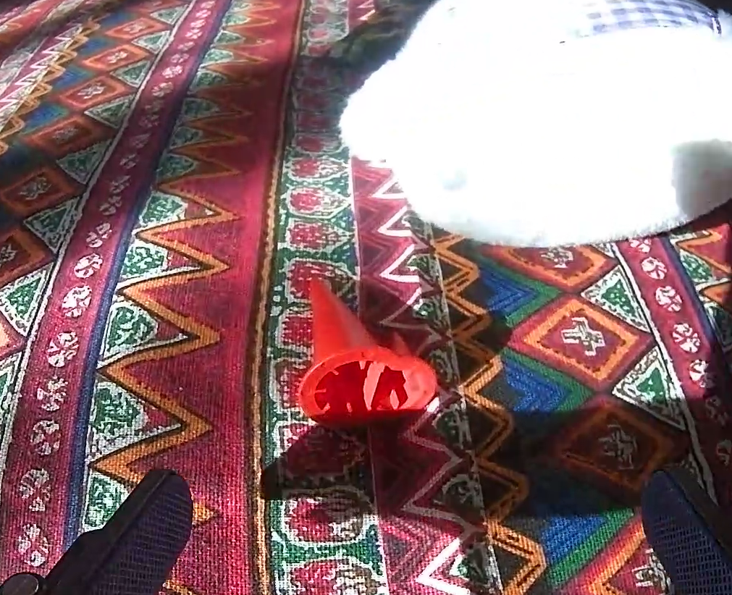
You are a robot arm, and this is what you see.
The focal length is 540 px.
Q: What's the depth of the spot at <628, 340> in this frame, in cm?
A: I'd estimate 16.5 centimeters.
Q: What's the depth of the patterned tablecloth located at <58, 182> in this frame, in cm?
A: I'd estimate 19.8 centimeters.
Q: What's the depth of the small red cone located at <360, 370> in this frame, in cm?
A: I'd estimate 14.0 centimeters.
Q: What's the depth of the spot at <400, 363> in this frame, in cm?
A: I'd estimate 14.0 centimeters.
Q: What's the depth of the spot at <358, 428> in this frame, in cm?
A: I'd estimate 14.2 centimeters.
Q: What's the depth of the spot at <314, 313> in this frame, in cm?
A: I'd estimate 16.1 centimeters.
